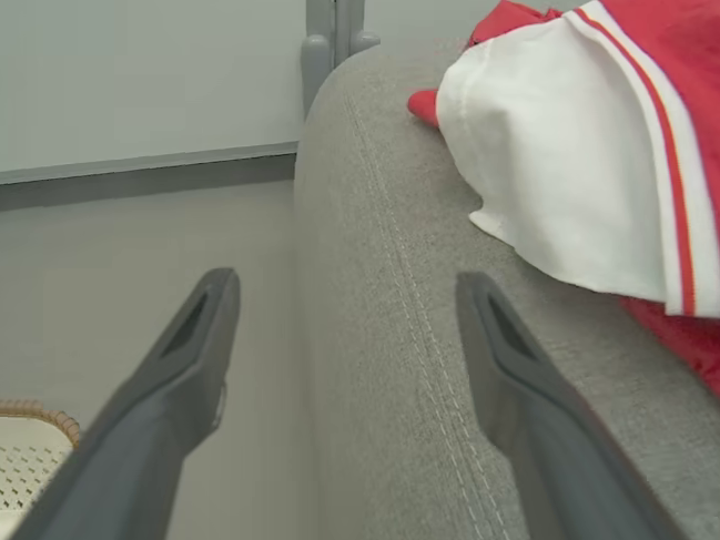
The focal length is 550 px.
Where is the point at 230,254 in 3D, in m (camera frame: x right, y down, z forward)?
(-0.177, -0.021, 0.730)

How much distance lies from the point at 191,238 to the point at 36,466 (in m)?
0.377

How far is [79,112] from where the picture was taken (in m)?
0.689

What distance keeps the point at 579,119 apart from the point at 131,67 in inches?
24.61

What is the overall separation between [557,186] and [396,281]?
9.1 cm

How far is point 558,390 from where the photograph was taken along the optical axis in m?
0.080

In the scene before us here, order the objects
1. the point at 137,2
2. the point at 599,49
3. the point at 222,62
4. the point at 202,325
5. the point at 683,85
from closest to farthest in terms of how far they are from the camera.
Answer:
the point at 202,325 → the point at 683,85 → the point at 599,49 → the point at 137,2 → the point at 222,62

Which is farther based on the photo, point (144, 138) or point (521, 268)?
point (144, 138)

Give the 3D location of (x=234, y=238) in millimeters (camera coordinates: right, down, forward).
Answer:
(-177, -44, 756)

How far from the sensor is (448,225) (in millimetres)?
275

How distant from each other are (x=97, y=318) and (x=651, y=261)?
625 millimetres

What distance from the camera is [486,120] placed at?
233 millimetres

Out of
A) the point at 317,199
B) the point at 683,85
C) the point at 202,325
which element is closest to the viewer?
the point at 202,325

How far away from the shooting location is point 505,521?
0.186m

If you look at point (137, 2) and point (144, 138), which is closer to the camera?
point (137, 2)

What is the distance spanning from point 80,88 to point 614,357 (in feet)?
2.304

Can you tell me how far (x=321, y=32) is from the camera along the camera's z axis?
700mm

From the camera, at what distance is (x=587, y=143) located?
20.9 centimetres

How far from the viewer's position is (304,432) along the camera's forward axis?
0.555 meters

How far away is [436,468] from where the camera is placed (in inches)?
8.32

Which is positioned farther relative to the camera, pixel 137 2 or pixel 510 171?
pixel 137 2

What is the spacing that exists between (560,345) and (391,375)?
74 millimetres

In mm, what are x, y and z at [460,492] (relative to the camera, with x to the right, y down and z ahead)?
(36, 79, 200)
